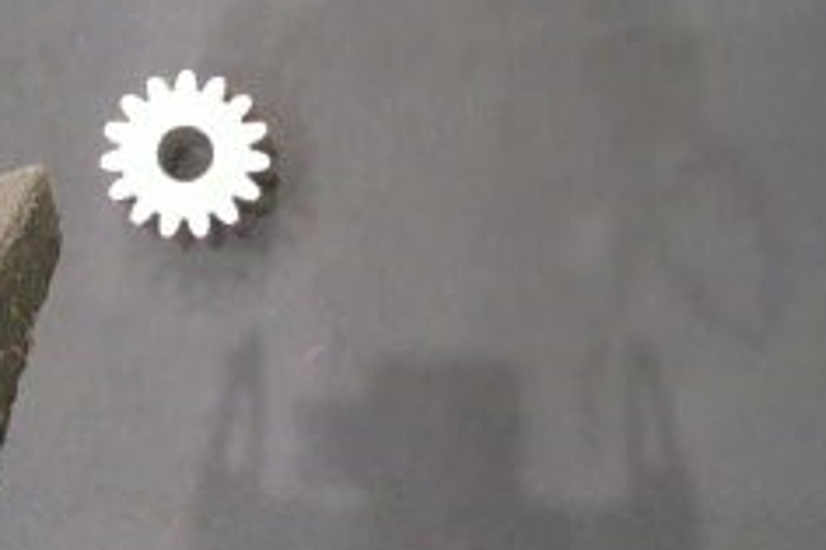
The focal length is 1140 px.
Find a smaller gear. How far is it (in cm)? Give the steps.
Position in the image: (190, 159)
Edge pixels: (106, 154), (271, 154)
Span in the image = 271 - 106 = 165 px
Real span ≈ 4.1 cm
Depth = focal length · real span / span in the image = 1140 · 4.1 / 165 = 28.3 cm
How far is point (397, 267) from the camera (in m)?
0.309
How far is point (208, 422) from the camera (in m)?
0.305
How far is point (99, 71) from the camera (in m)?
0.313
